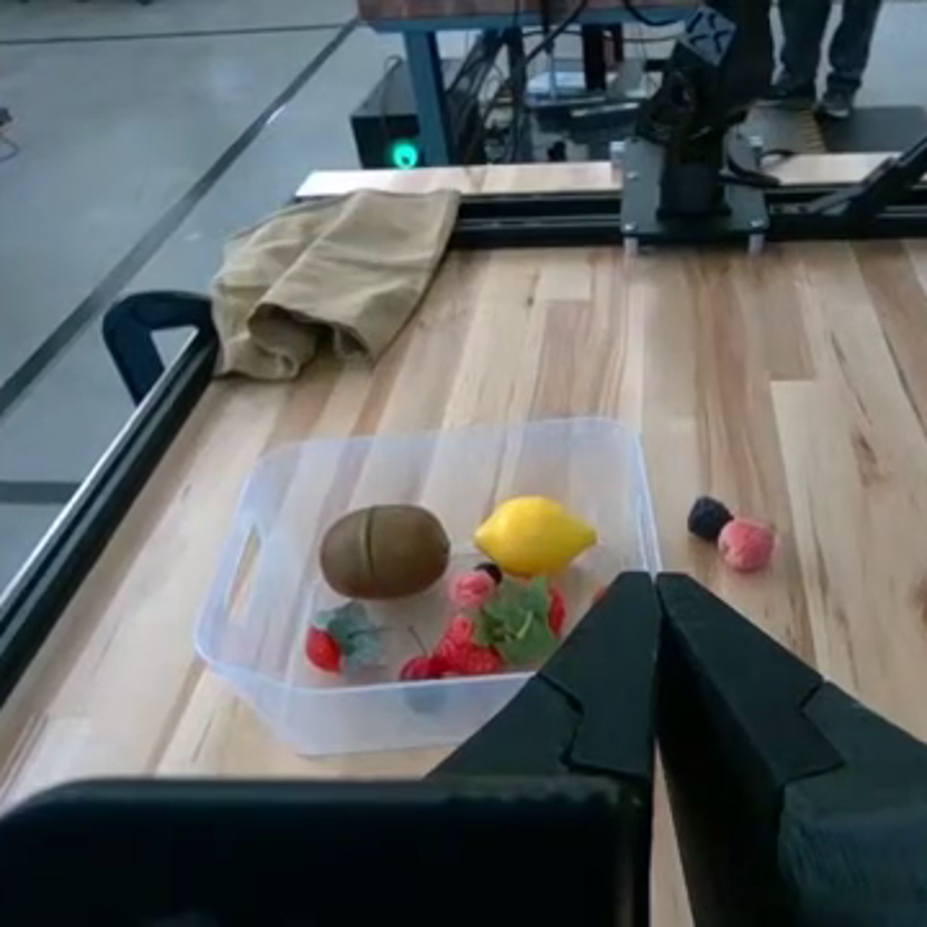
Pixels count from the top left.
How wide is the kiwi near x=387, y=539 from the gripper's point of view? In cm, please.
I'd put it at 6.5 centimeters.
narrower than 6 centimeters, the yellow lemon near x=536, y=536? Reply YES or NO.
YES
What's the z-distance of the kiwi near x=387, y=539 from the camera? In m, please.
Roughly 0.428 meters.
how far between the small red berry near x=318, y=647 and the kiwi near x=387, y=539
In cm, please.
It comes to 6.3 centimeters.
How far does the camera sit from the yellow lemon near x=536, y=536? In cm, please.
It's about 42.9 centimeters away.
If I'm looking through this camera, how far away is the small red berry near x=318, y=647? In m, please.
Its depth is about 0.416 meters.
